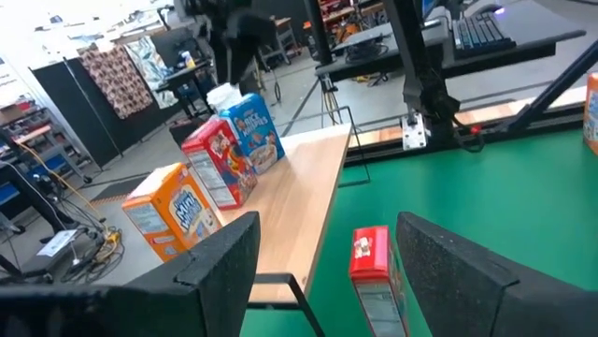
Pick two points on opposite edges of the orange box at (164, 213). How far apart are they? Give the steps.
Actual span ≈ 8.0 cm
Endpoints: (140, 230), (200, 190)
Span in pixels = √((200 − 140)² + (230 − 190)²) = 72 px
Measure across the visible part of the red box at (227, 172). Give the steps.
Actual span ≈ 12.9 cm
Endpoints: (199, 127), (244, 200)
Span in pixels = √((244 − 199)² + (200 − 127)²) = 86 px
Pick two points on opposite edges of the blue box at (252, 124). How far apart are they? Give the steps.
Actual span ≈ 12.5 cm
Endpoints: (239, 103), (275, 161)
Span in pixels = √((275 − 239)² + (161 − 103)²) = 68 px
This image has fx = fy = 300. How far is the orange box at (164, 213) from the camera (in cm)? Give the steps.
Depth = focal length × actual span / span in pixels = 300 × 8.0 / 72 = 33.3 cm
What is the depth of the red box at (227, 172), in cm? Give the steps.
Depth = focal length × actual span / span in pixels = 300 × 12.9 / 86 = 45.0 cm
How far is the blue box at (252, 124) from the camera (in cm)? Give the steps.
Depth = focal length × actual span / span in pixels = 300 × 12.5 / 68 = 55.1 cm
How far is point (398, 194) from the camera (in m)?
0.595
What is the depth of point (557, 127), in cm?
58.0
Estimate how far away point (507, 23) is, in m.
1.041
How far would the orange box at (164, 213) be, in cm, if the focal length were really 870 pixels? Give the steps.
Depth = focal length × actual span / span in pixels = 870 × 8.0 / 72 = 96.7 cm
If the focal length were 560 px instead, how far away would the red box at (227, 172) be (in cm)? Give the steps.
Depth = focal length × actual span / span in pixels = 560 × 12.9 / 86 = 84.0 cm
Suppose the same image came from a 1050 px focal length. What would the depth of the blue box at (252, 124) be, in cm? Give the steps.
Depth = focal length × actual span / span in pixels = 1050 × 12.5 / 68 = 193.0 cm
